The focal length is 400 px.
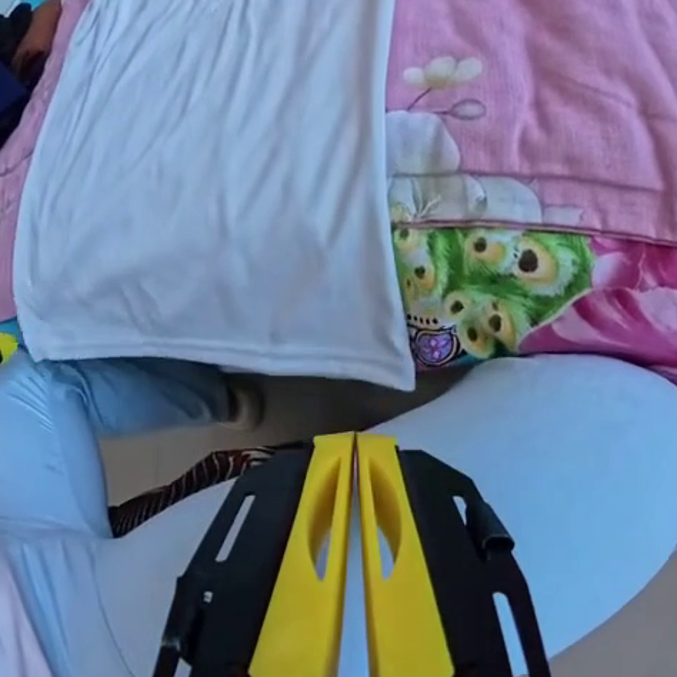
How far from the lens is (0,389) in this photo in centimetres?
37.6

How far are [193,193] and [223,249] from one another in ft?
0.141

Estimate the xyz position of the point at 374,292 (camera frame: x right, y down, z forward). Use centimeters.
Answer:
(1.9, -2.4, 21.0)

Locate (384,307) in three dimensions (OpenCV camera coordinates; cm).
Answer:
(2.4, -1.6, 21.0)

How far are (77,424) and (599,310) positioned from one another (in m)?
0.481

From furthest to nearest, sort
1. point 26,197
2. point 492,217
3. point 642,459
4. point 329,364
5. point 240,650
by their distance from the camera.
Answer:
point 26,197 → point 329,364 → point 492,217 → point 642,459 → point 240,650

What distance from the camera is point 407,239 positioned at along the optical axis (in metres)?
0.199

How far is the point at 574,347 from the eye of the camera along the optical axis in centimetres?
17.4

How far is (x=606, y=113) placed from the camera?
14.7 cm

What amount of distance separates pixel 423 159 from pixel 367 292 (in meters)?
0.072

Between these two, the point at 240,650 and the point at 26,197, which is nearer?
the point at 240,650

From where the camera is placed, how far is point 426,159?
18.5 cm

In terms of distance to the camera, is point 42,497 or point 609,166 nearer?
point 609,166

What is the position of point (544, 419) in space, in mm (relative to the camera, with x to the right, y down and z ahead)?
(86, 30, 153)

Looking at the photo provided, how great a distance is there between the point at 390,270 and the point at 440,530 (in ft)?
0.472

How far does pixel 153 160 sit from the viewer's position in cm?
26.3

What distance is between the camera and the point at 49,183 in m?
0.340

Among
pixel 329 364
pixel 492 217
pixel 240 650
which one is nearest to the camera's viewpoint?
pixel 240 650

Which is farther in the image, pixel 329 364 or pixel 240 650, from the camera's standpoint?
pixel 329 364

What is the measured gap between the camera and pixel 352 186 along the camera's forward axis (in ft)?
0.644

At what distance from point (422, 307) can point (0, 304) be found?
531 millimetres

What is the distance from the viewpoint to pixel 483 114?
0.171 meters

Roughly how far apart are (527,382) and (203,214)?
0.668 ft
